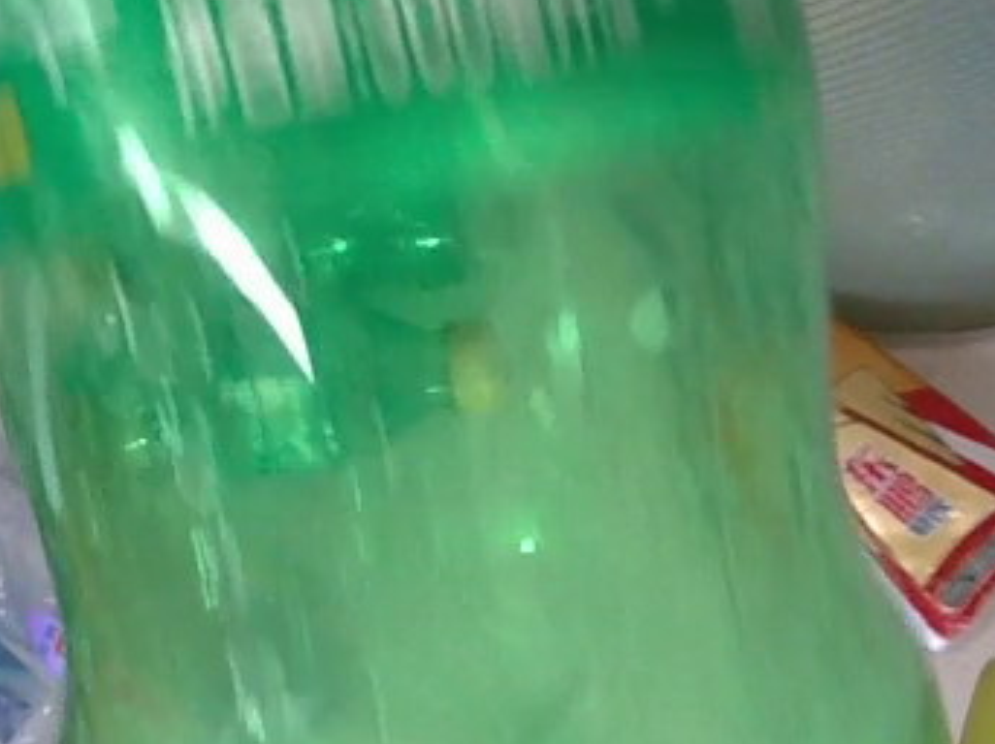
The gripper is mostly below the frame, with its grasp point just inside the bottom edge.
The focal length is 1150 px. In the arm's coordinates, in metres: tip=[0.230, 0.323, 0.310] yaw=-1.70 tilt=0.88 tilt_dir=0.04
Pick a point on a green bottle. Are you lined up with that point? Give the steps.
Green bottle: pixel (370, 143)
Spot straight below the gripper: (403, 710)
Gap right in the image ~ 0.006 m (measured in the arm's xy plane; from this camera angle, the point appears left of the landing spot)
Gap up in the image ~ 0.029 m
Image right, in the arm's axes = (cos(yaw), sin(yaw)) = (cos(-1.70), sin(-1.70)) = (-0.129, -0.992)
Image up, in the arm's axes = (-sin(yaw), cos(yaw)) = (0.992, -0.129)
Move = gap right * image right + gap up * image up = 0.006 * (-0.129, -0.992) + 0.029 * (0.992, -0.129) = (0.028, -0.010) m
Target = tip + move = (0.230, 0.323) + (0.028, -0.010) = (0.258, 0.313) m
Length of the move = sqrt(0.028**2 + (-0.010)**2) = 0.030 m
Lined up (within 0.02 m)? 0.030 >= 0.02, so no
